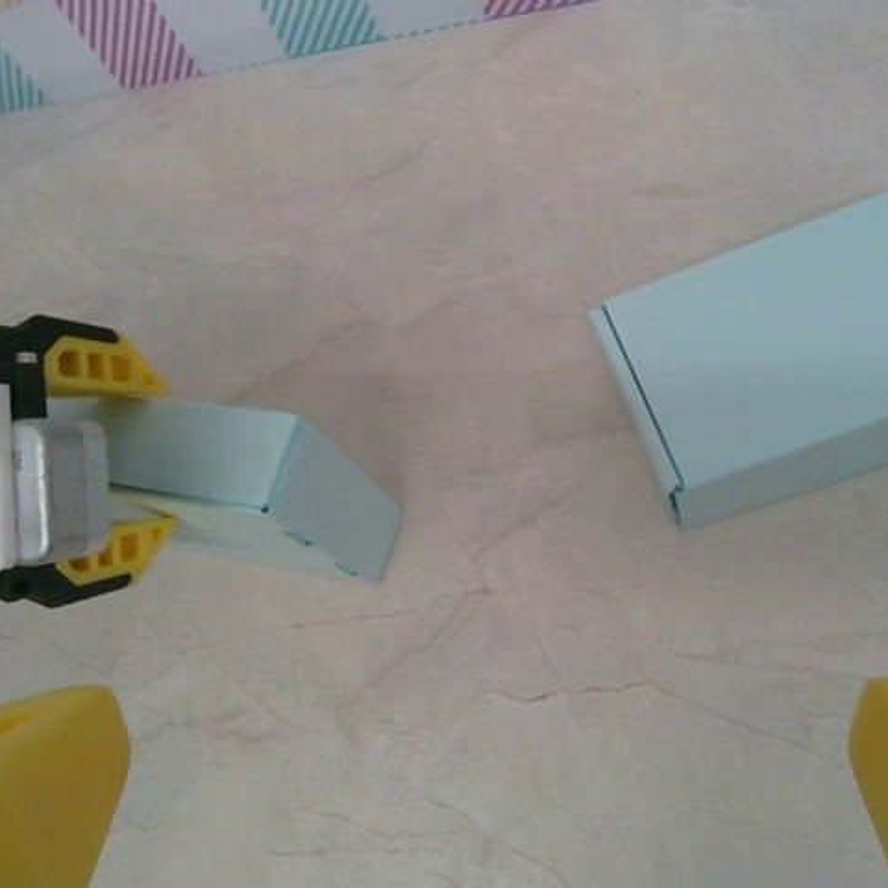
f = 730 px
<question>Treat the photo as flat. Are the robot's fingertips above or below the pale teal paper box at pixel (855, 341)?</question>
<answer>below</answer>
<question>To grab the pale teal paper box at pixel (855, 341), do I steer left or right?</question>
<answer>right</answer>
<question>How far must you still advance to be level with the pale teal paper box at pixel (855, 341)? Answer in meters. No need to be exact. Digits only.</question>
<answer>0.22</answer>
